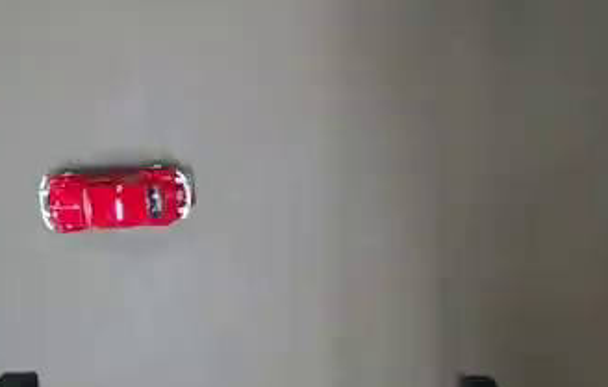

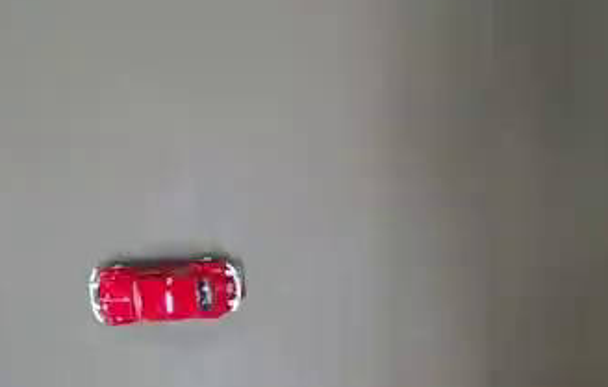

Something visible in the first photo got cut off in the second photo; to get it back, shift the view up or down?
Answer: down
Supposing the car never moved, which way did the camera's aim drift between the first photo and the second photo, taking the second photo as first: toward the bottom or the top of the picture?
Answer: the bottom
